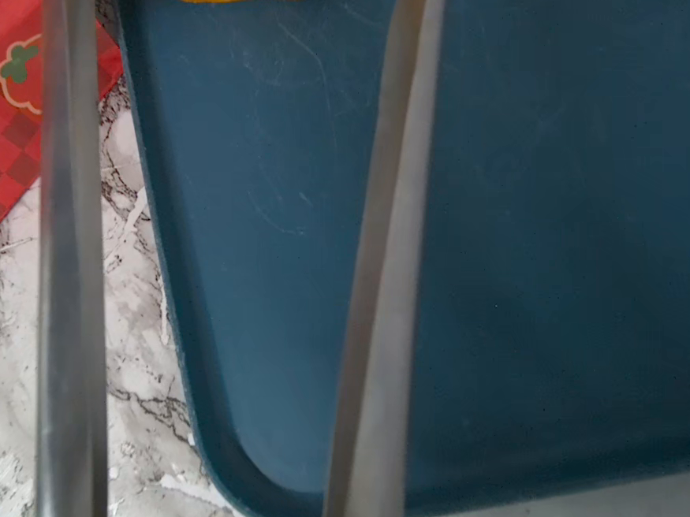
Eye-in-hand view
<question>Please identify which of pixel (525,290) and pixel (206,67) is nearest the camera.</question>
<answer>pixel (525,290)</answer>
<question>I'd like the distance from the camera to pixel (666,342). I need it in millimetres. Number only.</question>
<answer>164</answer>
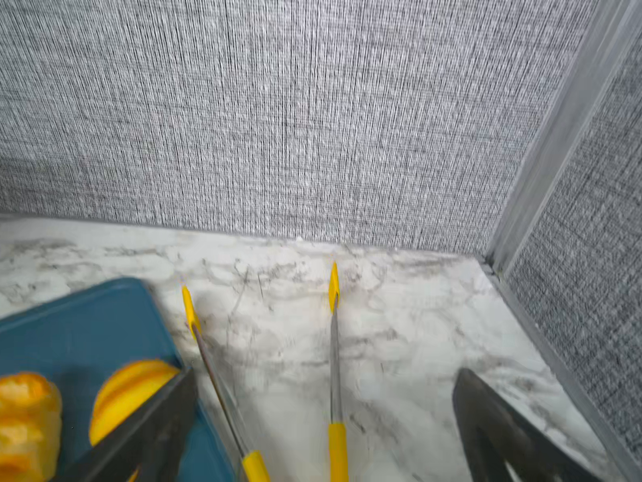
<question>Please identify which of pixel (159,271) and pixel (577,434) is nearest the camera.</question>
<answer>pixel (577,434)</answer>
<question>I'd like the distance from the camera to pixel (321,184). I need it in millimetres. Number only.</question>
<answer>426</answer>
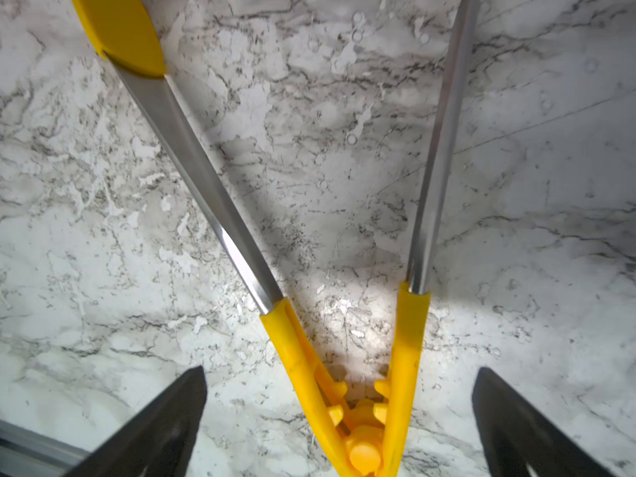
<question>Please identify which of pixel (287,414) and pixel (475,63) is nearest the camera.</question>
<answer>pixel (475,63)</answer>
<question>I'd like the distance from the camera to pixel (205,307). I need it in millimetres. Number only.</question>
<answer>183</answer>
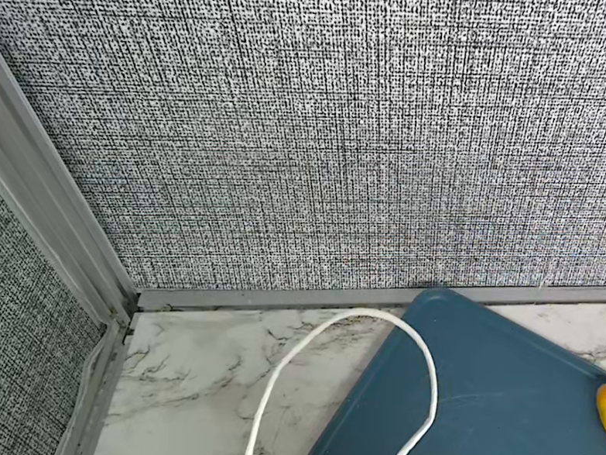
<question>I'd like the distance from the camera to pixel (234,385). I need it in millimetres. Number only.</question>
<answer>569</answer>
